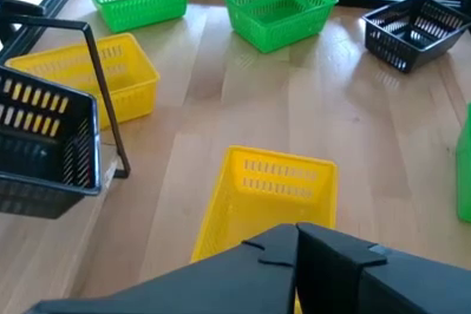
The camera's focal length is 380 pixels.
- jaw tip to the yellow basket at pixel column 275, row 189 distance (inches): 12.4
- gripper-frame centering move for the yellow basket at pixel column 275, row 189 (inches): right 0.2, down 4.2
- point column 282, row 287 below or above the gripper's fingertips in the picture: below
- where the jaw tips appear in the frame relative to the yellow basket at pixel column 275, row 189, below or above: below
